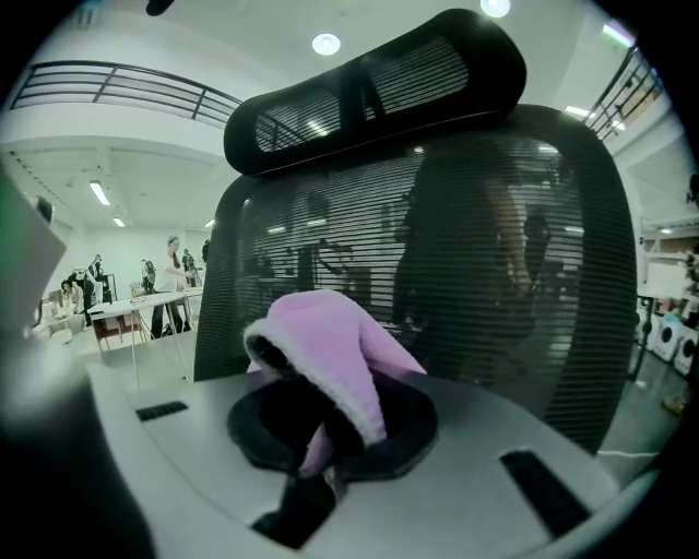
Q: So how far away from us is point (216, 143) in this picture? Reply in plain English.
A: Its depth is about 1.52 m.
